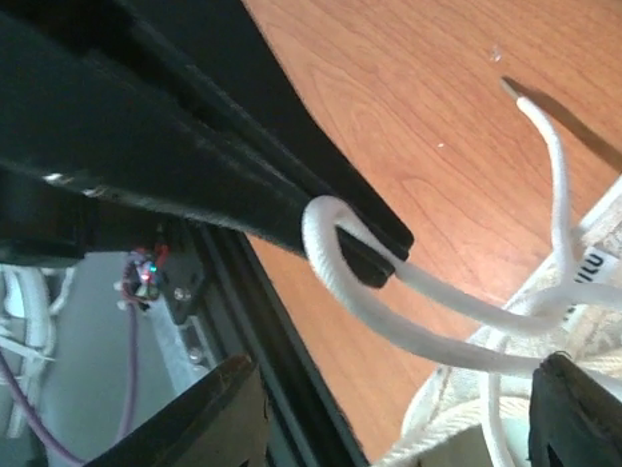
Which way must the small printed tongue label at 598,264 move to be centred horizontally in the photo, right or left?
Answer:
left
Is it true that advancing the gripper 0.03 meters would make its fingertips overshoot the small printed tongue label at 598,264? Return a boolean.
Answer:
false
